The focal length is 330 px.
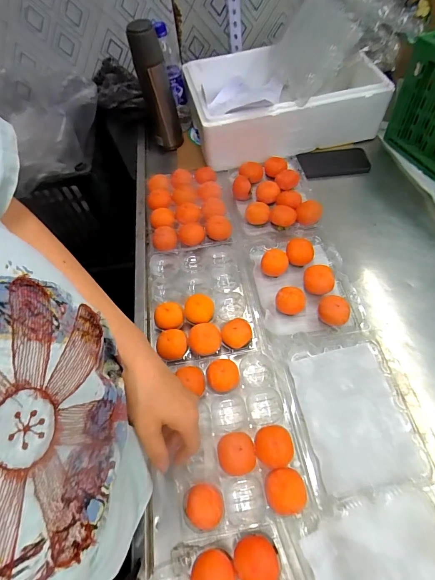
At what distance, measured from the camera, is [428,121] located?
0.635 metres

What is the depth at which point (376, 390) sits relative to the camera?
19.18 inches

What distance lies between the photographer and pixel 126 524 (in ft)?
1.028

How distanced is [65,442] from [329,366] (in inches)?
16.70

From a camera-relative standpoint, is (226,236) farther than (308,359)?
Yes

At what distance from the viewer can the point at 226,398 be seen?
494 mm

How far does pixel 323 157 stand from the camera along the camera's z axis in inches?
28.97

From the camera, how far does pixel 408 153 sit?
70.1cm

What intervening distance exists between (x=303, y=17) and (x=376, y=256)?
20.15 inches

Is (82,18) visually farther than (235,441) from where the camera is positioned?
Yes

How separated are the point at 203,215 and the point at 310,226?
213 millimetres

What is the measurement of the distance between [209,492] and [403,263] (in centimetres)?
49.7

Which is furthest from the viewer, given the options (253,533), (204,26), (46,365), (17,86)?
(17,86)

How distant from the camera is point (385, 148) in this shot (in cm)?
73.3

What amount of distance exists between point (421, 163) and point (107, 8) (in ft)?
2.691

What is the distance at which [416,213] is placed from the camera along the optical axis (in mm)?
651

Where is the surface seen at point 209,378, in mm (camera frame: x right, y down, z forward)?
(-12, 133, 488)

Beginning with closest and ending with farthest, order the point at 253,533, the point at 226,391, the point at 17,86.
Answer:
the point at 253,533, the point at 226,391, the point at 17,86

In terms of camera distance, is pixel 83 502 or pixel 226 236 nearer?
pixel 83 502

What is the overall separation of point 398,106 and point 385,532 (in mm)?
753

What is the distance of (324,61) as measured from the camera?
57.6cm

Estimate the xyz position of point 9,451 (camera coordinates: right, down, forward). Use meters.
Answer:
(-0.099, 0.077, 0.156)

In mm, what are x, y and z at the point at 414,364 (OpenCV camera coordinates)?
(307, 116, 508)
